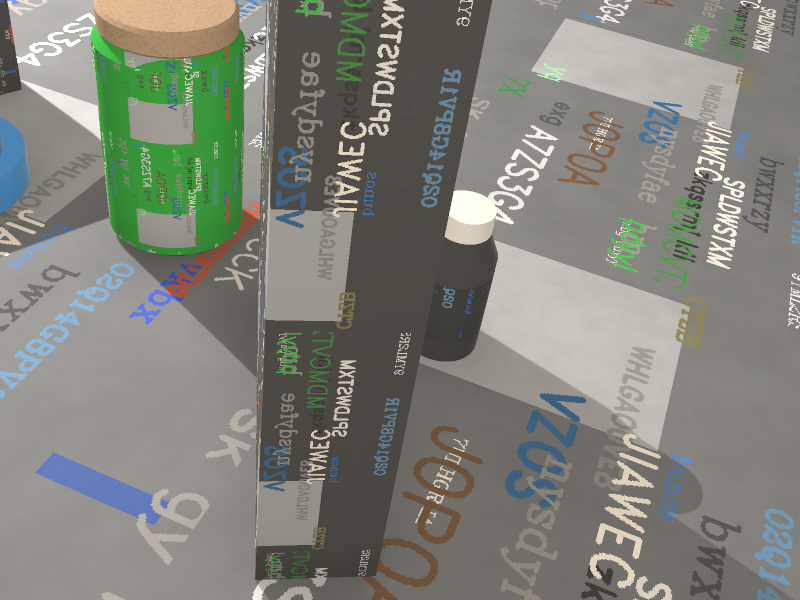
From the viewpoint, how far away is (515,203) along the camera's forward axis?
2.114ft

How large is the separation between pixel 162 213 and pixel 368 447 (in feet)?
0.80

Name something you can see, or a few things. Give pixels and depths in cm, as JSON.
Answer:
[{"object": "jar", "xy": [171, 120], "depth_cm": 48.5}]

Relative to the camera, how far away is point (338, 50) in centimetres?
23.4

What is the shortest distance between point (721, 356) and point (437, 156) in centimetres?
35.2

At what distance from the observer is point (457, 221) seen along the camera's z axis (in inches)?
18.09

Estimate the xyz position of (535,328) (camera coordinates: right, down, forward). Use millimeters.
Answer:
(82, 17, 547)

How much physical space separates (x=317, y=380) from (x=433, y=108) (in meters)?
0.11

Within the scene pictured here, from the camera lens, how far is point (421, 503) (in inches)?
17.32

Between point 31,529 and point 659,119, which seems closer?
point 31,529

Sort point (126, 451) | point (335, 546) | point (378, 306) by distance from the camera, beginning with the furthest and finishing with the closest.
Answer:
point (126, 451)
point (335, 546)
point (378, 306)

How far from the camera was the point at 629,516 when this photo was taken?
45.0cm

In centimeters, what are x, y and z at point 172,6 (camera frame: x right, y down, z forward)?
(-12.1, -15.6, 47.9)

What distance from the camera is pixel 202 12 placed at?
0.48m

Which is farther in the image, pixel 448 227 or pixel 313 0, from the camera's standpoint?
pixel 448 227

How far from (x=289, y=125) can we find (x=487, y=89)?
54.7 cm

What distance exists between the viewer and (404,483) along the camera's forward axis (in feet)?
1.47

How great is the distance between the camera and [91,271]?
1.752 ft
